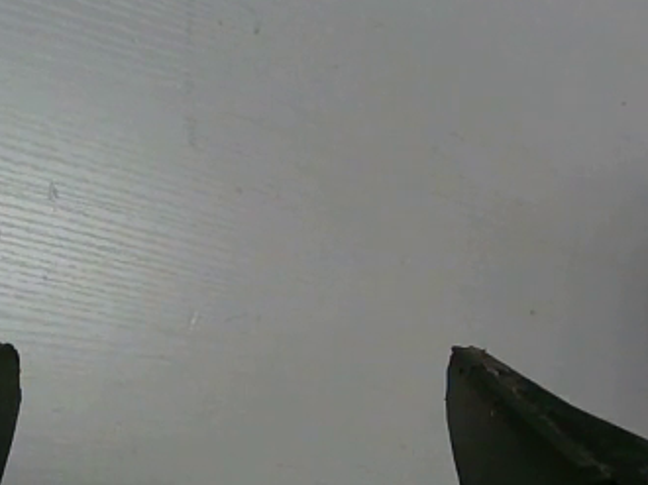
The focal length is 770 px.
What distance is the spot at x=211, y=252 from the camera at?
A: 15.5 centimetres
B: 31.2 centimetres
B
Relative to the camera, is the spot at x=187, y=391 nearer than the spot at x=548, y=146?
A: Yes
B: No
A
What's the distance to the spot at x=169, y=411 from the camera position?
A: 19.8 centimetres
B: 29.2 centimetres
C: 13.5 centimetres
B
68 centimetres: is the spot at x=366, y=285 farther than that from the camera?
A: No
B: Yes
A
What is the depth value of the spot at x=307, y=185?
A: 14.4 centimetres
B: 34.5 centimetres
C: 22.3 centimetres
B
What's the camera's distance to the spot at x=376, y=368?
A: 7.3 centimetres
B: 16.0 centimetres
C: 77.3 centimetres
D: 35.2 centimetres
D
distance the spot at x=169, y=411 and the spot at x=376, y=368
A: 3.8 centimetres
B: 16.9 centimetres
C: 10.2 centimetres
D: 6.2 centimetres
C
